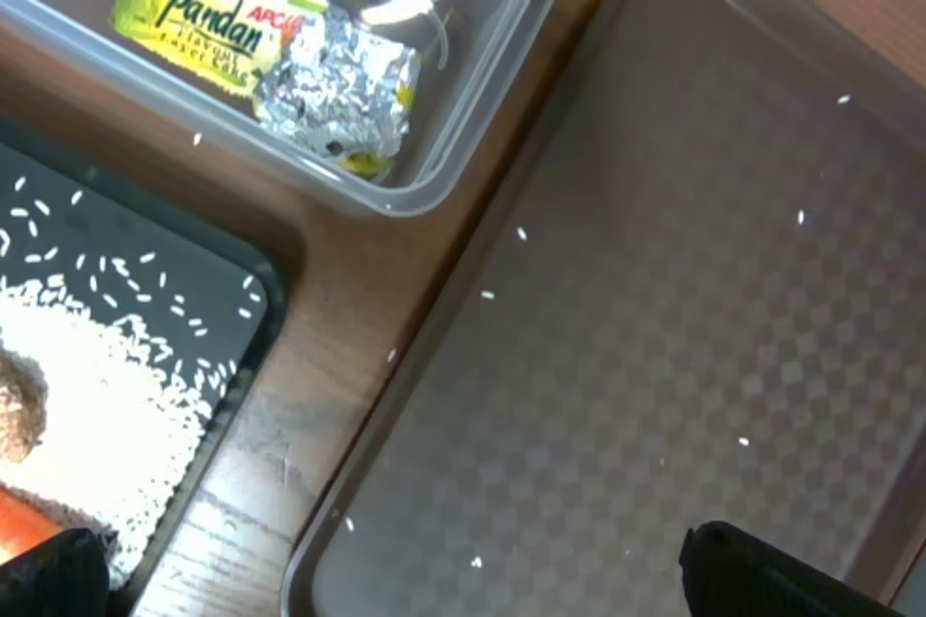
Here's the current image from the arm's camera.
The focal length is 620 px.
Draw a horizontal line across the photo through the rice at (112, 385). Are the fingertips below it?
Yes
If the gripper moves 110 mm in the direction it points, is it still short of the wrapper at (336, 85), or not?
Yes
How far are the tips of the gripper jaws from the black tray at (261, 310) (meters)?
0.208 m
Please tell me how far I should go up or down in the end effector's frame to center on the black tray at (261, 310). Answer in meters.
Down by 0.041 m
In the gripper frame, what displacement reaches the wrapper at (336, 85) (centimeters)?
Left by 2.7 cm / up by 5.5 cm / forward by 22.3 cm
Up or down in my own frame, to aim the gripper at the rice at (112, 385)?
Down
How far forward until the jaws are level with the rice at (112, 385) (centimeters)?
16.9 cm
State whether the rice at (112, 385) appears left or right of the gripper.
Left
